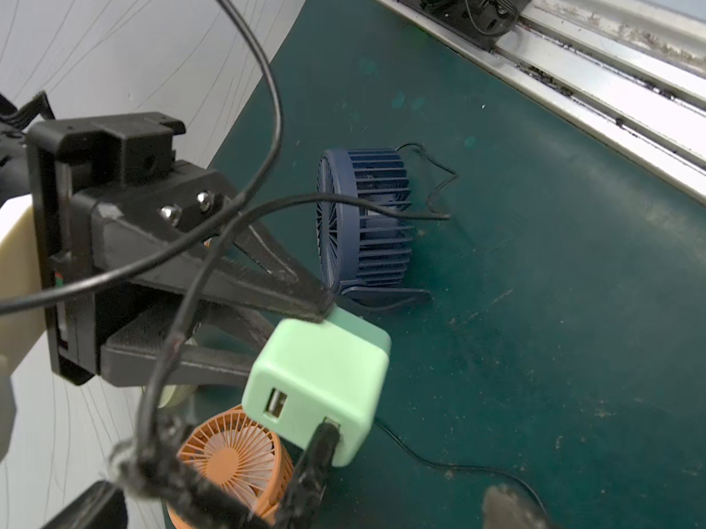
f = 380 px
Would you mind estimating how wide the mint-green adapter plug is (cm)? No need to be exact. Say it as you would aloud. Four centimetres
